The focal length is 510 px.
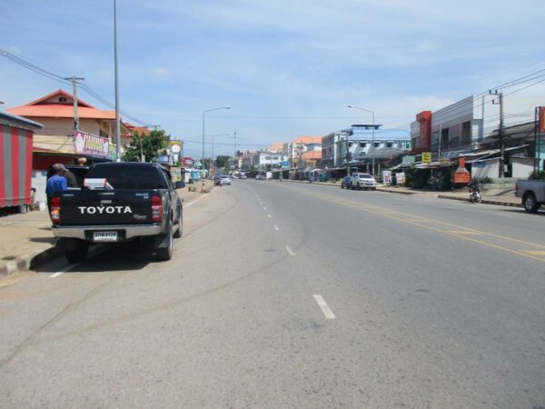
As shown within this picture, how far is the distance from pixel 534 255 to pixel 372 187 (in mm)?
43794

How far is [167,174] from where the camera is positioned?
42.6 feet

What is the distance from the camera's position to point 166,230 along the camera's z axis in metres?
9.99

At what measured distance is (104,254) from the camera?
11.5 meters

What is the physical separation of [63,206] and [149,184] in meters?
2.66

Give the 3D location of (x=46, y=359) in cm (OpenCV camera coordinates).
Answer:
(-216, 148, 492)

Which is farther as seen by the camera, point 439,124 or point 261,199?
point 439,124

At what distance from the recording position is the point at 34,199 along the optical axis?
20422mm

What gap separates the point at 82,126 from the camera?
144 ft

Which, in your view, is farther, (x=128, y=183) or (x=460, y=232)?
(x=460, y=232)

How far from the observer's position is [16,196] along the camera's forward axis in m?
18.0

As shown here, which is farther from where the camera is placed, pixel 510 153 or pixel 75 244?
pixel 510 153

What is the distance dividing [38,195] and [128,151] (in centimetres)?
3463

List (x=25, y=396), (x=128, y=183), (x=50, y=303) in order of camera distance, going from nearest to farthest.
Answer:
(x=25, y=396), (x=50, y=303), (x=128, y=183)

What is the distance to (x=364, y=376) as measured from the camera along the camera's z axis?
4480 millimetres

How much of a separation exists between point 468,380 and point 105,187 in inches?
286

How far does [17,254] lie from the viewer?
9.89 m

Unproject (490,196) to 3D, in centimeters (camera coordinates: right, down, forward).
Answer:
(1547, -55, 3656)

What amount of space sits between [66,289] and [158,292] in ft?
4.94

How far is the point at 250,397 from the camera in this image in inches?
160

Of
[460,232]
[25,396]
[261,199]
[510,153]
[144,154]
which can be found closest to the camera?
[25,396]

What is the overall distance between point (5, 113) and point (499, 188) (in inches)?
1359

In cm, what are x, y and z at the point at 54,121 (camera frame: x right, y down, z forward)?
(-1795, -686, 4244)
